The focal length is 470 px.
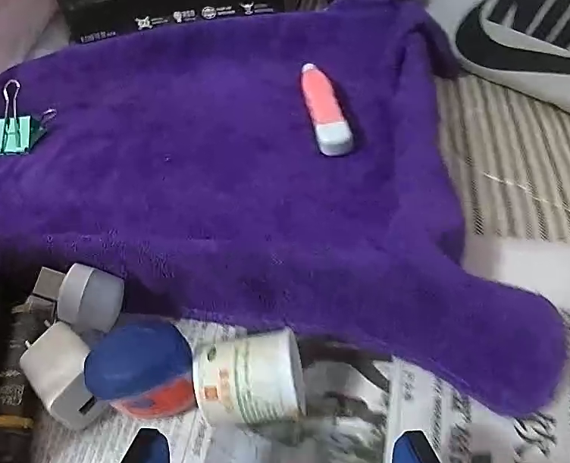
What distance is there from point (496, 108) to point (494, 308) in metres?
0.173

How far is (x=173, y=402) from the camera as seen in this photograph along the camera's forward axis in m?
0.146

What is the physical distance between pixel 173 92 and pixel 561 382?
0.918ft

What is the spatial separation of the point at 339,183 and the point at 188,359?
113 millimetres

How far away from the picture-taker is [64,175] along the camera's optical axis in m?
0.263

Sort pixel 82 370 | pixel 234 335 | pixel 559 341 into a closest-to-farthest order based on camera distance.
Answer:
pixel 559 341
pixel 82 370
pixel 234 335

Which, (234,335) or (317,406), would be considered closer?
(317,406)

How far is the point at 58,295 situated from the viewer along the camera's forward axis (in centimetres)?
16.2

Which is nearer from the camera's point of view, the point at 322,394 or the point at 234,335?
the point at 322,394

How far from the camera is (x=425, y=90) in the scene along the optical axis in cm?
21.1

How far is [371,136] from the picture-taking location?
0.774ft

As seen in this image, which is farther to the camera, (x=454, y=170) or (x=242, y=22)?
(x=242, y=22)

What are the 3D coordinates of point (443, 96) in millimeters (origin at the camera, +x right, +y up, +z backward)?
(95, 86, -267)

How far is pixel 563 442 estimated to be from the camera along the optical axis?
0.123 m

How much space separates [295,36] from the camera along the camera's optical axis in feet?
0.953

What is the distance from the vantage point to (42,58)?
0.337 metres

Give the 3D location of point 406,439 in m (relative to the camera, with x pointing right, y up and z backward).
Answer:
(0.030, -0.049, -0.101)

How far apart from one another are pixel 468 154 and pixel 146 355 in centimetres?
18.5

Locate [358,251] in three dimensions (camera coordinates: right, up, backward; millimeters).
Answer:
(23, -6, -143)

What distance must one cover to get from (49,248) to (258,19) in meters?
0.208

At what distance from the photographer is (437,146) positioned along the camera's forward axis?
182 millimetres

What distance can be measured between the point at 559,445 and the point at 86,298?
175 mm

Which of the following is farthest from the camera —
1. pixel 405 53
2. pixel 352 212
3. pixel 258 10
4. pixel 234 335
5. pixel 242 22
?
pixel 258 10
